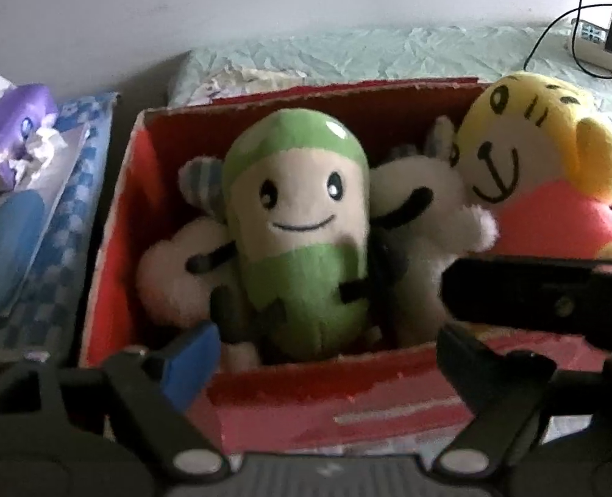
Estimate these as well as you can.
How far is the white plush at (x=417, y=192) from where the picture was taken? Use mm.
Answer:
234
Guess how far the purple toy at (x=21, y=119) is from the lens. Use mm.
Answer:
472
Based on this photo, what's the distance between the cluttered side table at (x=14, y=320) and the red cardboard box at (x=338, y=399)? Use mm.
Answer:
327
